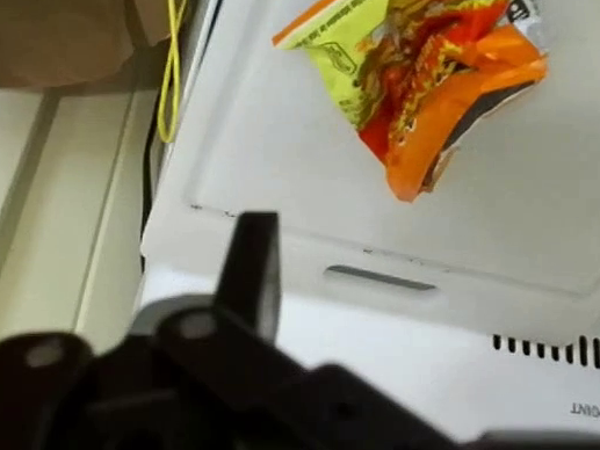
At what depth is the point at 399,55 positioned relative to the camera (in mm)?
369

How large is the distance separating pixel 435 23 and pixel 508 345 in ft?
0.894

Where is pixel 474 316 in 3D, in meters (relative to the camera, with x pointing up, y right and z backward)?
(-0.058, 0.112, -0.547)

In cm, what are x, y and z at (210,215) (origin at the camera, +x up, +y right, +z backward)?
(0.6, -4.9, -47.7)

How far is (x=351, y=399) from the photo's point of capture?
9.5cm

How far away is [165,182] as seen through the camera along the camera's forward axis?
459mm

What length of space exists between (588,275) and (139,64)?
434 millimetres

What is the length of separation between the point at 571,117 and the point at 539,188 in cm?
5.1

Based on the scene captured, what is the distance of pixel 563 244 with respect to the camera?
491 millimetres

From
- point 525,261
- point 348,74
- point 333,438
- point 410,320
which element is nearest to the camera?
point 333,438

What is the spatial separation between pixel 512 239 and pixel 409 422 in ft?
1.353

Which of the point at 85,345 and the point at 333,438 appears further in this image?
the point at 85,345

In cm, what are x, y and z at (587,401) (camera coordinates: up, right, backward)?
(-11.6, 19.0, -56.3)

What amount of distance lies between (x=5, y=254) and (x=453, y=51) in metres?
0.377

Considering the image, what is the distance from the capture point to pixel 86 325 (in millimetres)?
584

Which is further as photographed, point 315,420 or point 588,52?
point 588,52

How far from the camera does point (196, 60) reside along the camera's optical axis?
1.372ft

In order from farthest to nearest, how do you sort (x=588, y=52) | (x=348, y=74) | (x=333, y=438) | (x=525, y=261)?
(x=525, y=261)
(x=588, y=52)
(x=348, y=74)
(x=333, y=438)

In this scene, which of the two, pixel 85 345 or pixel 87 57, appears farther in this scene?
pixel 87 57

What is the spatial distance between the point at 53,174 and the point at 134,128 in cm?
8.7

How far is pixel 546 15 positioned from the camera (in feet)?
1.232

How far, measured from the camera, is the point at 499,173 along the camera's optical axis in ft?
1.471

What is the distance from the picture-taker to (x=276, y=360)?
0.107 metres
